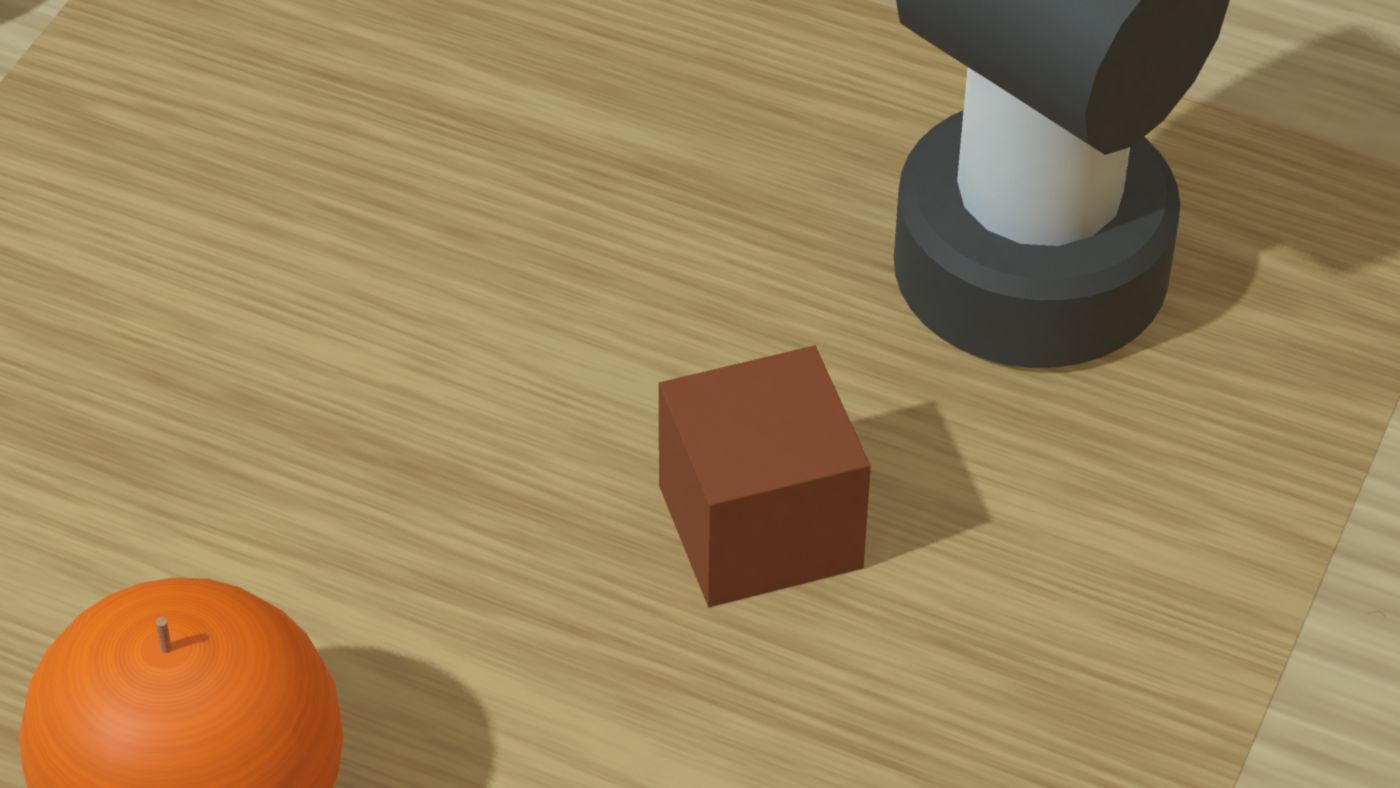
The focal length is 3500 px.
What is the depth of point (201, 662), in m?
0.79
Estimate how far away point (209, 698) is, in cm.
78.9
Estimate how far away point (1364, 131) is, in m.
1.00
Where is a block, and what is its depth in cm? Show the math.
Position in the image: (763, 475)
Endpoints: (737, 364), (792, 585)
Apparent size = √((792 − 737)² + (585 − 364)²) = 228 px
True size ≈ 5.8 cm
Distance = focal length × true size / apparent size = 3500 × 5.8 / 228 = 89.0 cm
